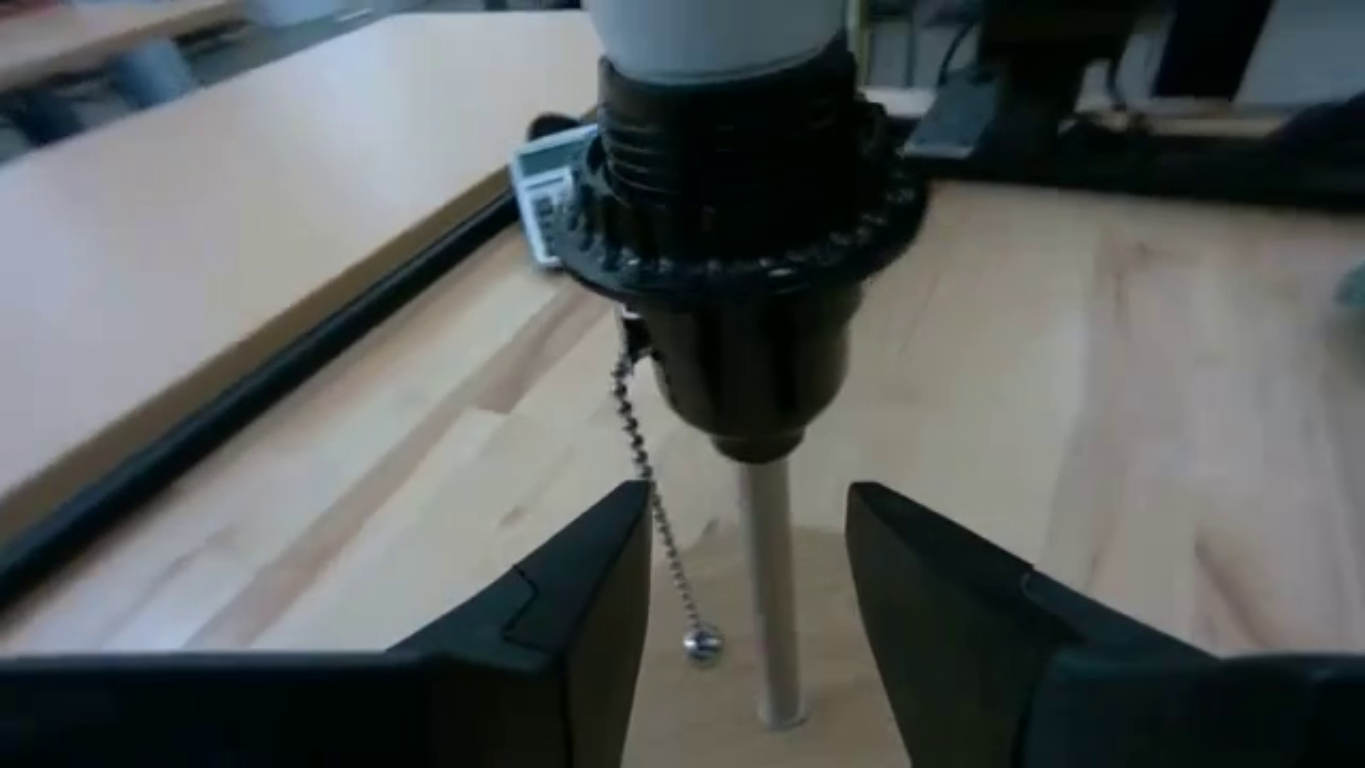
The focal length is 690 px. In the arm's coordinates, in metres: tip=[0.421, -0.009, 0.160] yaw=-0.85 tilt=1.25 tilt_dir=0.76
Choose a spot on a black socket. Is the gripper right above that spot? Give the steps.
Black socket: at (736, 193)
Where the gripper would land: (752, 509)
Error right in the picture ≈ 0.001 m
Error up in the picture ≈ 0.011 m
Picture right, in the arm's axes = (cos(yaw), sin(yaw)) = (cos(-0.85), sin(-0.85)) = (0.660, -0.751)
Picture up, in the arm's axes = (-sin(yaw), cos(yaw)) = (0.751, 0.660)
Move = error right × picture right + error up × picture up = 0.001 × (0.660, -0.751) + 0.011 × (0.751, 0.660) = (0.009, 0.007) m
Goal = tip + move = (0.421, -0.009) + (0.009, 0.007) = (0.430, -0.002) m
Length of the move = √(0.009² + 0.007²) = 0.011 m
Lined up (within 0.02 m)? 0.011 < 0.02, so yes
